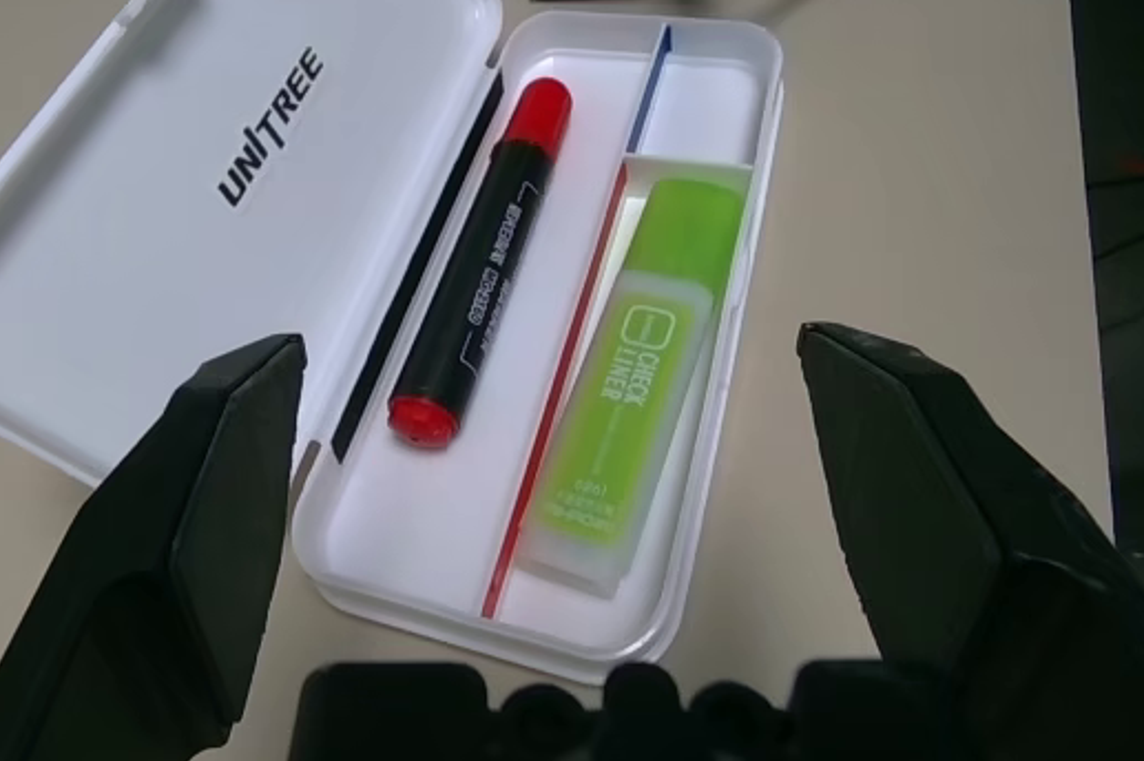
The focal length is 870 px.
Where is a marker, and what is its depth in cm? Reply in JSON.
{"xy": [441, 372], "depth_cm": 21.3}
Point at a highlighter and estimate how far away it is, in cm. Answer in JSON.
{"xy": [602, 465], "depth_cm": 19.6}
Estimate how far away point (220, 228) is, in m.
0.209
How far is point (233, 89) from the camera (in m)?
0.219
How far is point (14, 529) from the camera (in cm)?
22.0
